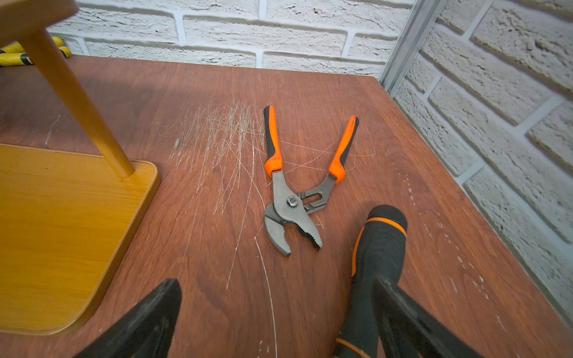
Consider two statements: the pliers at (288,201) is to the right of the screwdriver handle at (378,245), and the pliers at (288,201) is to the left of the screwdriver handle at (378,245). Which statement fails, the second claim or the first claim? Answer: the first claim
Along the camera's left-right direction, which way would the pliers at (288,201) have to move to get farther from the screwdriver handle at (378,245): left or right? Answer: left
